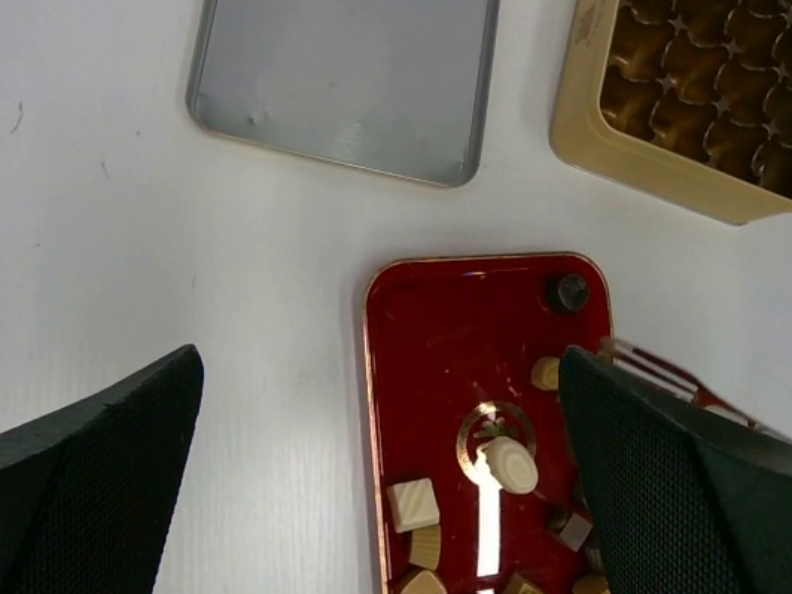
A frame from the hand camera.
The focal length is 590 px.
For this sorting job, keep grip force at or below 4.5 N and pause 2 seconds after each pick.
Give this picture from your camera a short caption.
Reaching toward a tin of sweets

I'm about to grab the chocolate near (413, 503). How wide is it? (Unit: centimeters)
2.7 centimetres

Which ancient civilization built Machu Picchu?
The Inca

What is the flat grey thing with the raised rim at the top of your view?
It's an empty, shallow metal tray or lid.

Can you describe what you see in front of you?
I'm looking down at a white surface between two dark gripper fingers. A red tray with a gold rim holds several small brown, tan and cream pieces that look like chocolates. Above it are an empty grey metal tray and part of a tan container with a brown molded insert.

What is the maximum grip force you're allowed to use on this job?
4.5 N

